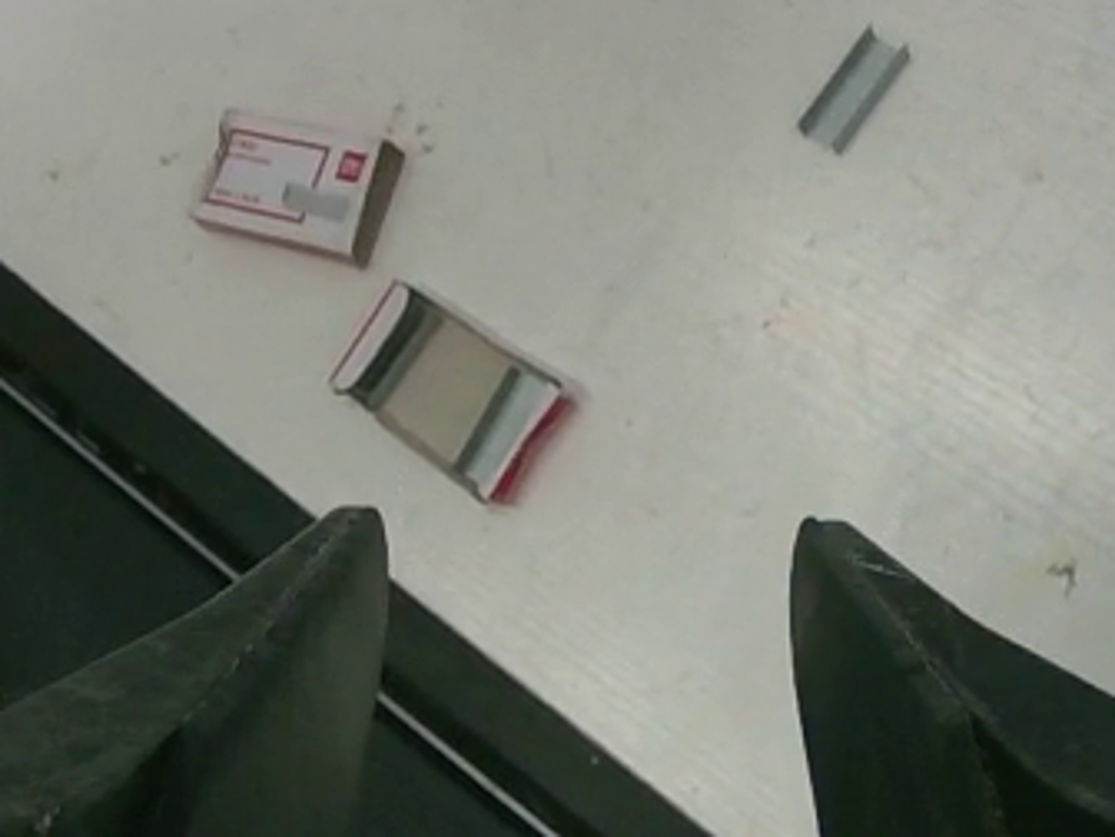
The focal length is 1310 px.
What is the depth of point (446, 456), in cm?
38.8
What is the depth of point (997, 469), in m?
0.335
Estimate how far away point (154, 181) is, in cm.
45.1
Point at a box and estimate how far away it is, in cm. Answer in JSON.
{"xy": [290, 181], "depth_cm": 41.7}
